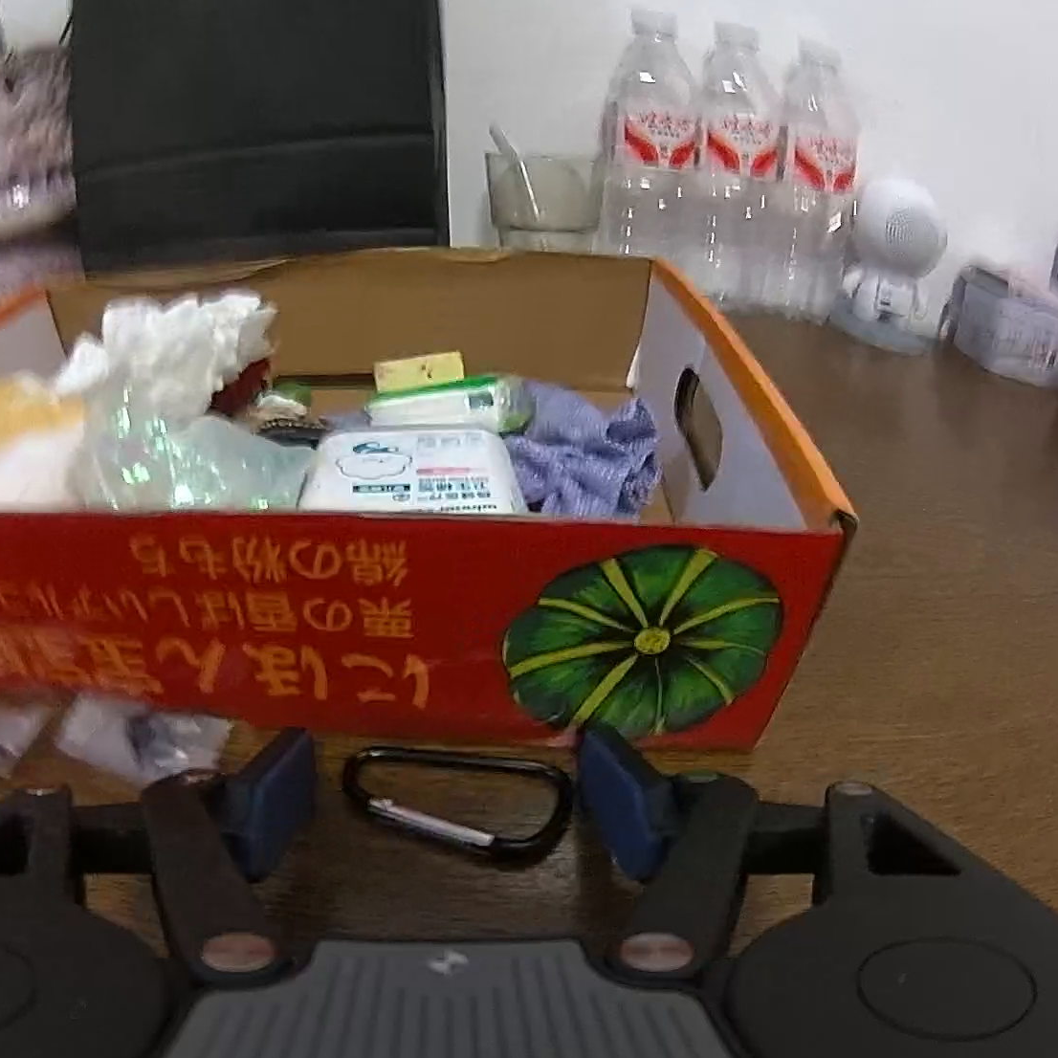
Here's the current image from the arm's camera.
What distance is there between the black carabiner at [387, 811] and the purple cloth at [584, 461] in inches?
4.9 in
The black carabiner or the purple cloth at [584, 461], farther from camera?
the purple cloth
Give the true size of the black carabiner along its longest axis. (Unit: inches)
2.1 in
